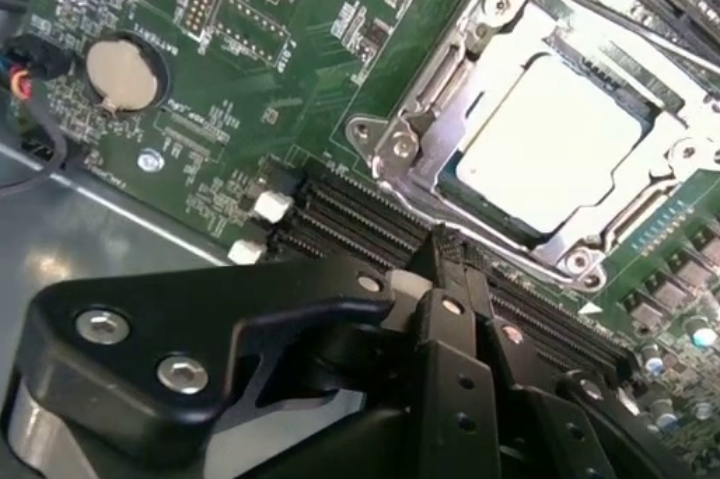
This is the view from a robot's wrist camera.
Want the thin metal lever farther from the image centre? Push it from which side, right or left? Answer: left
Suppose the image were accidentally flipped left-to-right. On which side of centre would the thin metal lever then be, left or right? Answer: left
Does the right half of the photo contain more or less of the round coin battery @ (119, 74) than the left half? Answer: less
